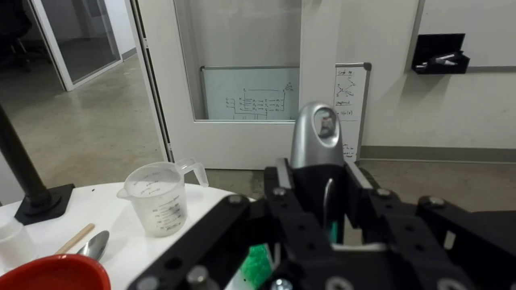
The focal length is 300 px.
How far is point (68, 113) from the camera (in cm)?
290.2
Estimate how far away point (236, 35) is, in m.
1.631
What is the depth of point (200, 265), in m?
0.086
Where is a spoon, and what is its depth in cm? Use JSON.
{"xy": [94, 249], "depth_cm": 42.1}
